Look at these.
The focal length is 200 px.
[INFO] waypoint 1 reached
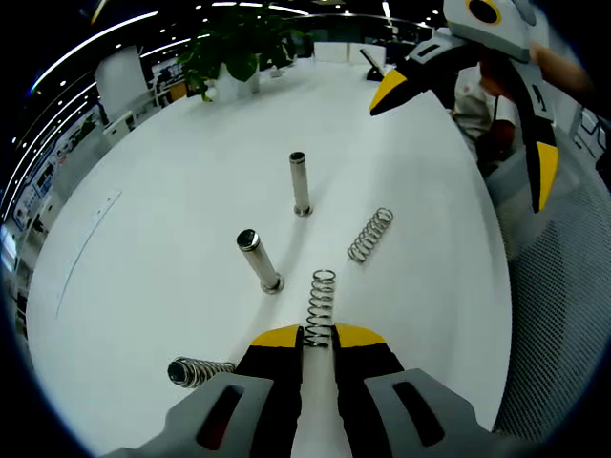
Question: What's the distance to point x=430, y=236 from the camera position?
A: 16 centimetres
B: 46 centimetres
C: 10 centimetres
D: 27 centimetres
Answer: A

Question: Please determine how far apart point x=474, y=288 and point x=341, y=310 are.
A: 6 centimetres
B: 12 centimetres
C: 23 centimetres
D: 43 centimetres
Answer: B

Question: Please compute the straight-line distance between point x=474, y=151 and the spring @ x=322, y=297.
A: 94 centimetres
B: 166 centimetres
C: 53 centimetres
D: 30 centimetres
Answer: A

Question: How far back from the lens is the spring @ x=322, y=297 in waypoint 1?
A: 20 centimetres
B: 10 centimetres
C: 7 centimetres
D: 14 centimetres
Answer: D

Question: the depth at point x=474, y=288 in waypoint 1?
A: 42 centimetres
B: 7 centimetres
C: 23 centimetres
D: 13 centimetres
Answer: D

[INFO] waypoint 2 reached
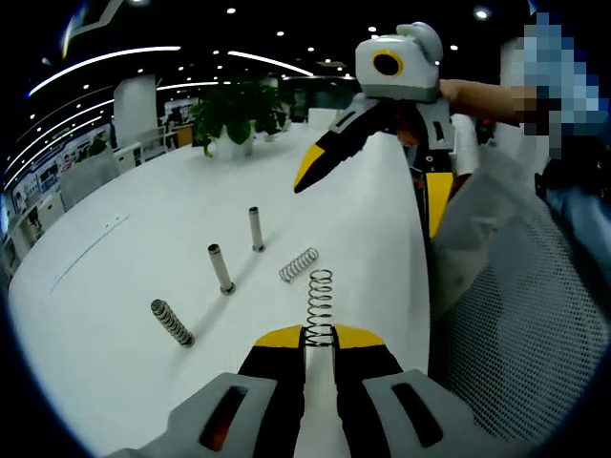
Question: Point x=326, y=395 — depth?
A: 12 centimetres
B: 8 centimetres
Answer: A

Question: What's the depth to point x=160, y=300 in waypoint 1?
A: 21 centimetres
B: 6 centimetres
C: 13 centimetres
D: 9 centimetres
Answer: C

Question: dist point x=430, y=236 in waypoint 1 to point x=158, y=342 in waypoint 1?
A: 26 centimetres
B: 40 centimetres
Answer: A

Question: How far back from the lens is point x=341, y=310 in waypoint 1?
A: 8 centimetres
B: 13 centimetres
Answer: B

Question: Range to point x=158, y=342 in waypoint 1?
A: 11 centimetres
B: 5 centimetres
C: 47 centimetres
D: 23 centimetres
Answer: A

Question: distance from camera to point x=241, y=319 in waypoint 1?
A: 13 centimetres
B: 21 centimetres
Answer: A

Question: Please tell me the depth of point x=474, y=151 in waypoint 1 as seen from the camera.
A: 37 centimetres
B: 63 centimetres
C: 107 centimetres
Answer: B

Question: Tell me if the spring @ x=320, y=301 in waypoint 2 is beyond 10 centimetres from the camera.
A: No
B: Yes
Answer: B

